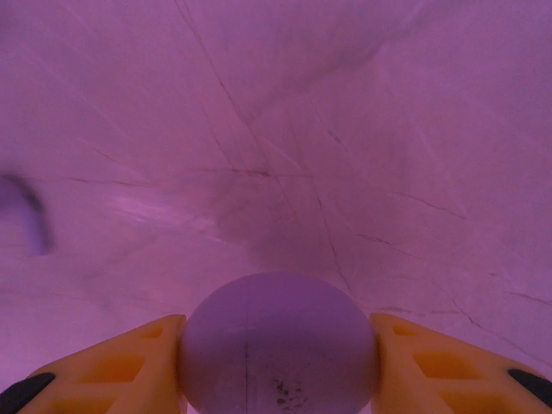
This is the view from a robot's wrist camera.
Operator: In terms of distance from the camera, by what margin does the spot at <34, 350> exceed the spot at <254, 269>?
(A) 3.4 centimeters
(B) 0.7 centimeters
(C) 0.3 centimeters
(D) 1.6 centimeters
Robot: A
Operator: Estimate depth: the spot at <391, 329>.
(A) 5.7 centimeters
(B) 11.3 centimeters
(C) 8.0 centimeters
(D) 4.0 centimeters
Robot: C
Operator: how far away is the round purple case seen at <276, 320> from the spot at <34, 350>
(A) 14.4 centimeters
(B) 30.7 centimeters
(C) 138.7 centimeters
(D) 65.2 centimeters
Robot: A
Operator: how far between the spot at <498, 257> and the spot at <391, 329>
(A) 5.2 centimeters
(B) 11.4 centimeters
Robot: A
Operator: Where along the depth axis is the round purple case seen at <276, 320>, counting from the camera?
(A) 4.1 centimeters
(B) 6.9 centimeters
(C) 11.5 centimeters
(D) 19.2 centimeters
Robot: B
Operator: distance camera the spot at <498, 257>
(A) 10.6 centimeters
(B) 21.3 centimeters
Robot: A
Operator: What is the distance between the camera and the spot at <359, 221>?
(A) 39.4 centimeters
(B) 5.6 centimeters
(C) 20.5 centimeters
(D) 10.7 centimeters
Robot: D
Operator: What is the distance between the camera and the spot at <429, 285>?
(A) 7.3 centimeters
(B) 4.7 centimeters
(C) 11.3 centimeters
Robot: C
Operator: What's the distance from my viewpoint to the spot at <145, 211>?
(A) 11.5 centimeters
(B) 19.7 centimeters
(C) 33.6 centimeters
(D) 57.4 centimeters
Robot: A
